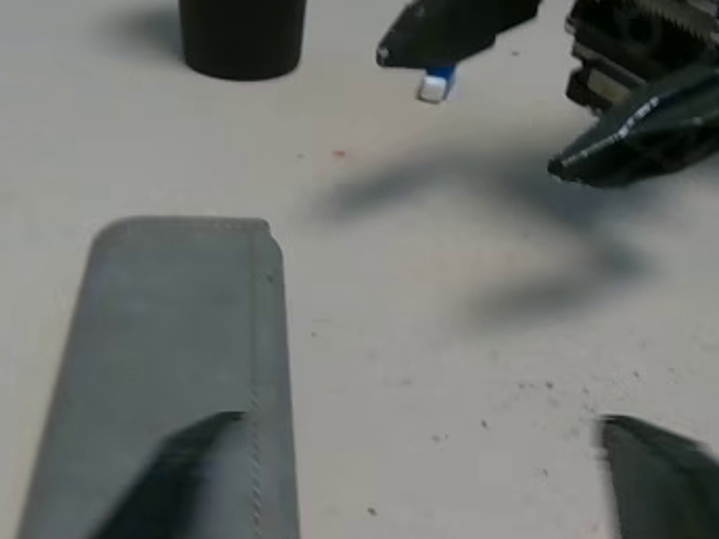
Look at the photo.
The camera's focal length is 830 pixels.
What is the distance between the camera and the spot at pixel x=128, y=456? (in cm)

About 17.3 centimeters from the camera.

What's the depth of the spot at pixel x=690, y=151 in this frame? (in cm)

It's roughly 24.0 centimeters from the lens.

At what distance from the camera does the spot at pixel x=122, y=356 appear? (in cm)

The depth is 19.8 centimeters.

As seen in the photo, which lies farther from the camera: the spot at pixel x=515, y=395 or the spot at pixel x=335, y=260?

It's the spot at pixel x=335, y=260.

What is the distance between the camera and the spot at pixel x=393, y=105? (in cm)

39.6 centimeters.

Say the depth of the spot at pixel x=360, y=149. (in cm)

Somewhere near 35.6 centimeters.

